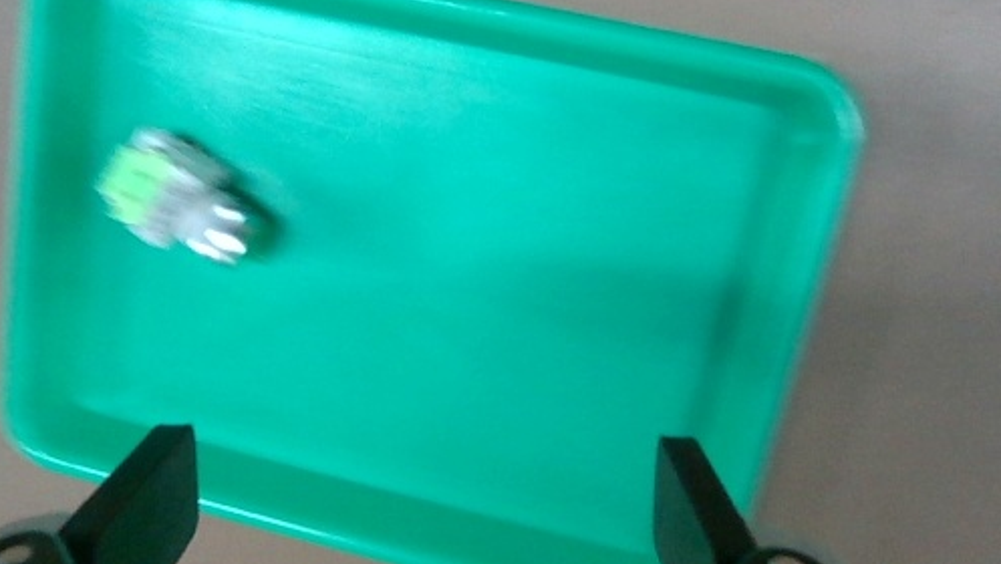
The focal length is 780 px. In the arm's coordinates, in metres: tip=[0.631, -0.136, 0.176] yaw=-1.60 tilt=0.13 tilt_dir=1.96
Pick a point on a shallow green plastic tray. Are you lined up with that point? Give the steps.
Shallow green plastic tray: at (546, 260)
Where the gripper would land: (502, 268)
Gap right in the picture ~ 0.019 m
Gap up in the picture ~ 0.004 m
Picture right, in the arm's axes = (cos(yaw), sin(yaw)) = (cos(-1.60), sin(-1.60)) = (-0.029, -1.000)
Picture up, in the arm's axes = (-sin(yaw), cos(yaw)) = (1.000, -0.029)
Move = gap right * picture right + gap up * picture up = 0.019 * (-0.029, -1.000) + 0.004 * (1.000, -0.029) = (0.003, -0.019) m
New position = tip + move = (0.631, -0.136) + (0.003, -0.019) = (0.634, -0.155) m
Length of the move = sqrt(0.003**2 + (-0.019)**2) = 0.019 m
Lined up (within 0.02 m)? 0.019 < 0.02, so yes
